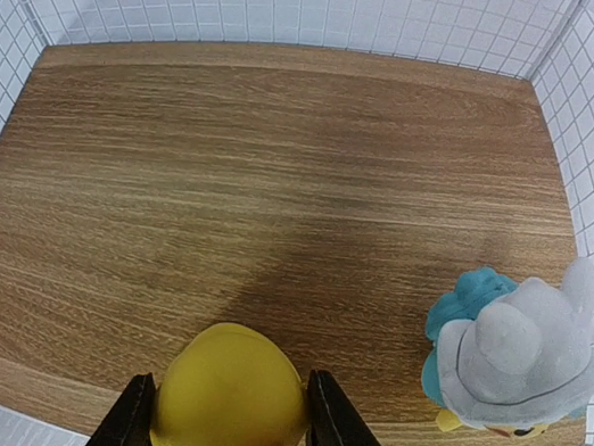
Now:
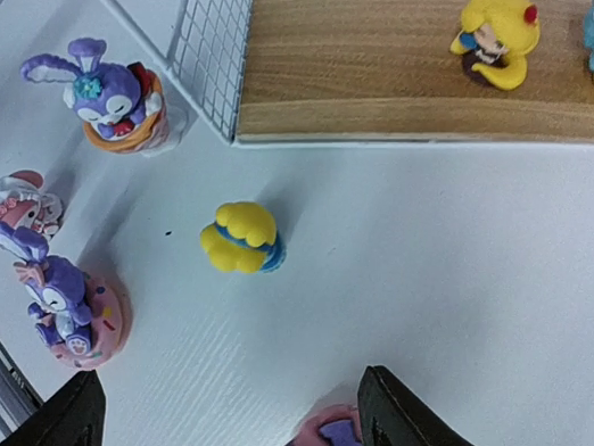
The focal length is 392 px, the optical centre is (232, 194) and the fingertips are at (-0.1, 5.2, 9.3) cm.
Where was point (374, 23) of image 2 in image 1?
[99, 253]
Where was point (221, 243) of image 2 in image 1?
out of view
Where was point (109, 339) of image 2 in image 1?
out of view
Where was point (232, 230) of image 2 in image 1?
out of view
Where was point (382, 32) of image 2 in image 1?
[103, 271]
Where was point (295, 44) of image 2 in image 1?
out of view
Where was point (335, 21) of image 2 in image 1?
[51, 237]
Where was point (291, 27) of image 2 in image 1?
[3, 235]
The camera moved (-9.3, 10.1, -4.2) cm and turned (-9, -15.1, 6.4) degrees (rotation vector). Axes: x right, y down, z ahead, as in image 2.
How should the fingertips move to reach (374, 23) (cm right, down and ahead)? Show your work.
Same point in image 1: (99, 253)
Lens distortion: too large to triangulate
Depth ≈ 20.1 cm
Right of the camera ≈ 8.2 cm
Down from the camera ≈ -9.8 cm
Offset = (right, down, depth) - fingertips = (8.2, -9.8, 20.1) - (-0.1, 5.2, 9.3) = (8.3, -15.0, 10.8) cm
Between the fingers? no
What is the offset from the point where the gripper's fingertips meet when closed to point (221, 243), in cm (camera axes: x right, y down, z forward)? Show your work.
Same point in image 1: out of view, so can't triangulate
Depth ≈ 16.1 cm
Right of the camera = (x - centre x) × depth / focal length = (221 - 232) × 16.1 / 392 = -0.5 cm
Down from the camera = (y - centre y) × depth / focal length = (243 - 194) × 16.1 / 392 = 2.0 cm
Offset = (right, down, depth) - fingertips = (-0.5, 2.0, 16.1) - (-0.1, 5.2, 9.3) = (-0.4, -3.2, 6.8) cm
Between the fingers? no
